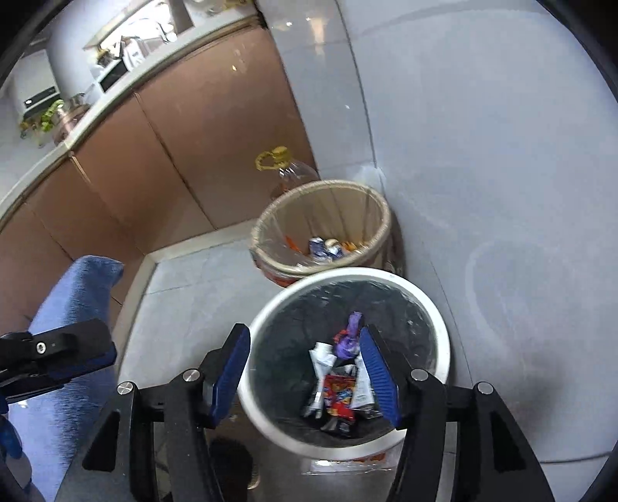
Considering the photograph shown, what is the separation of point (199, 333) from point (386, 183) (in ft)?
2.33

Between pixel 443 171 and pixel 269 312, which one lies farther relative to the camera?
pixel 269 312

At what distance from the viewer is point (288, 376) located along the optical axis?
33.9cm

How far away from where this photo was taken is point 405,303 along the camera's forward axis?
28.6 centimetres

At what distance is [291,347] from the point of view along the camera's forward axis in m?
0.35

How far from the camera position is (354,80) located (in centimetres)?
37.1

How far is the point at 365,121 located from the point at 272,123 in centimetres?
29.6

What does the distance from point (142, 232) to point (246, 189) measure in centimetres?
56.6

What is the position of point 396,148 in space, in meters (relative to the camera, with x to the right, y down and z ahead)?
(0.147, -0.193, 0.328)

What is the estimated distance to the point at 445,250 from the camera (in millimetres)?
244

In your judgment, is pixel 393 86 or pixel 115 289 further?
pixel 115 289

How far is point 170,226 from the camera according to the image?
89.0 cm

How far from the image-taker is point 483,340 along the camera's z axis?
6.63 inches

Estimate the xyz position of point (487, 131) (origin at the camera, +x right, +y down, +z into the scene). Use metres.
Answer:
(0.120, -0.090, 0.102)

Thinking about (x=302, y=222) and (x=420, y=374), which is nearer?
(x=420, y=374)

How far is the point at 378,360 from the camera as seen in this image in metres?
0.09

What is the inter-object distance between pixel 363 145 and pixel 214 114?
0.45 metres

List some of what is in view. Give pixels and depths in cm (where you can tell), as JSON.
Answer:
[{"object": "white bin", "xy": [440, 328], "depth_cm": 22.5}, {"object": "woven basket", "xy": [381, 216]}]
